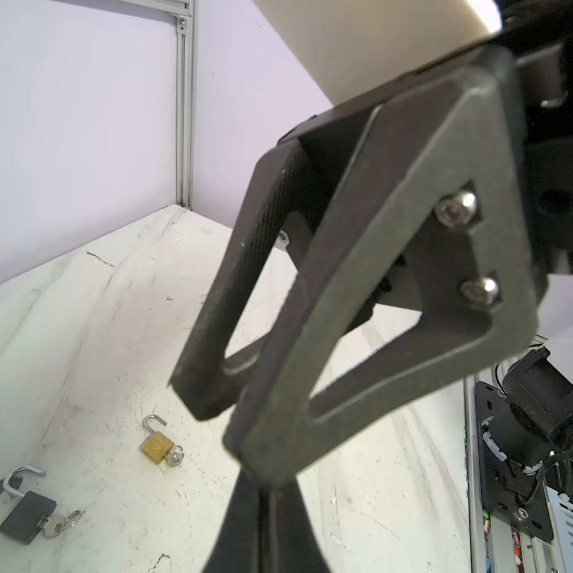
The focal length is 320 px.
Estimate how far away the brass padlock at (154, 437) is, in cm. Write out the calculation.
Real size ~ 6.2 cm
Opposite edges: (143, 419), (171, 465)
Size in the image = sqrt((171 - 143)**2 + (465 - 419)**2) = 54 px
Depth = focal length * real size / size in the image = 320 * 6.2 / 54 = 36.7 cm
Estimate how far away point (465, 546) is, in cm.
33.9
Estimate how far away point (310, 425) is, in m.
0.068
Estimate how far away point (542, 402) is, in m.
0.365
